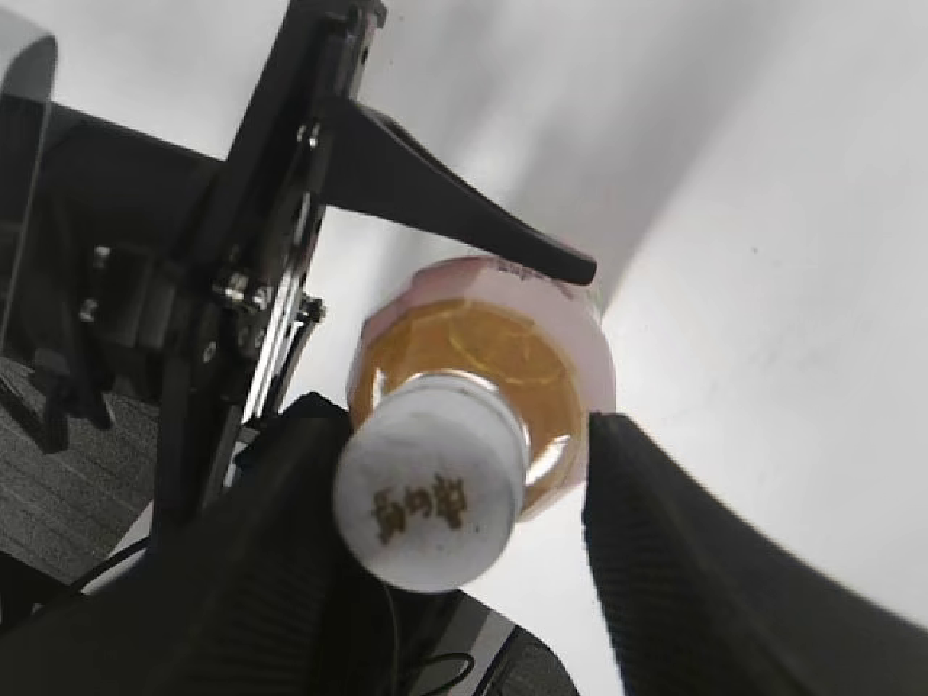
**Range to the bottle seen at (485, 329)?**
about 15.1cm

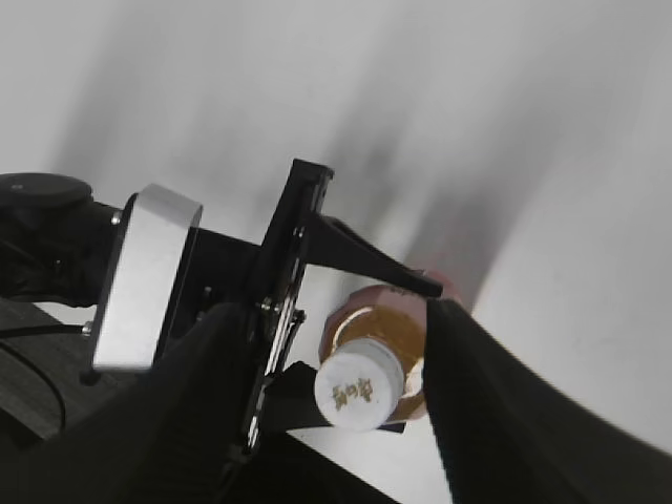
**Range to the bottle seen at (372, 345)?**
about 19.4cm

